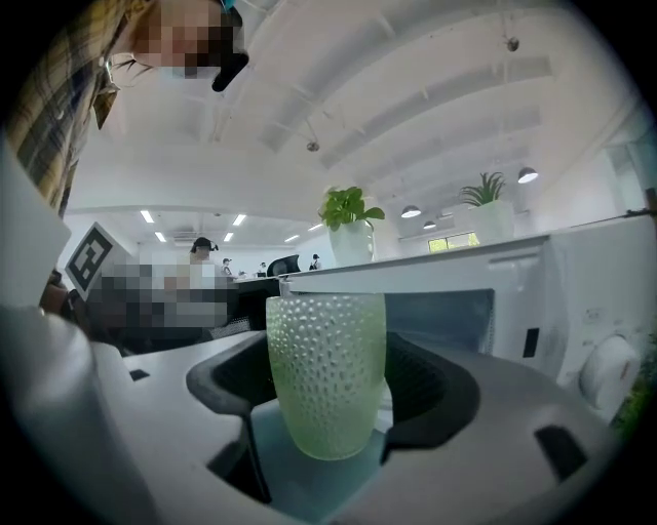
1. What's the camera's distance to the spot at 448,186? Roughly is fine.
approx. 374 centimeters
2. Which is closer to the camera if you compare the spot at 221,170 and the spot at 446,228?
the spot at 221,170
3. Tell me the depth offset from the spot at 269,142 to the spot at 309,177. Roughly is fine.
approx. 95 centimeters
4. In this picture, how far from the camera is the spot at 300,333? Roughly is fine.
approx. 6 centimeters
